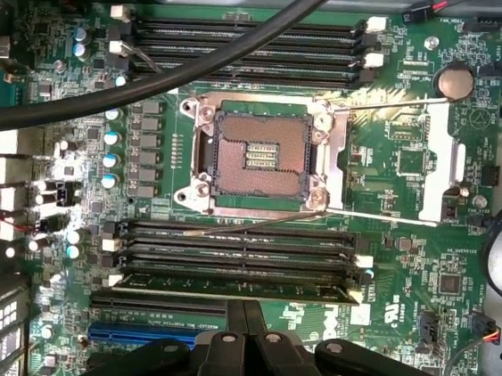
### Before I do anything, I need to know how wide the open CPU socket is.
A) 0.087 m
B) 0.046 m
A) 0.087 m

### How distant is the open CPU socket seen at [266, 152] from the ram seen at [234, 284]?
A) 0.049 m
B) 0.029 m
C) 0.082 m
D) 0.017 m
C) 0.082 m

